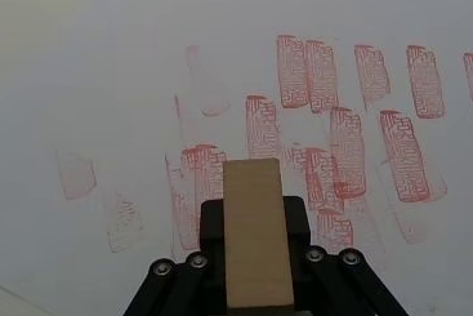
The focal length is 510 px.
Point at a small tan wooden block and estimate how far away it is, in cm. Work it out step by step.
Location: (259, 277)
Edge pixels: (255, 160), (260, 306)
Apparent size = sqrt((260 - 255)**2 + (306 - 160)**2) = 146 px
Real size ~ 4.5 cm
Distance = focal length * real size / apparent size = 510 * 4.5 / 146 = 15.7 cm
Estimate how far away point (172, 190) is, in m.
0.18
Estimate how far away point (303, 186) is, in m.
0.18
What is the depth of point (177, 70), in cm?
20.8
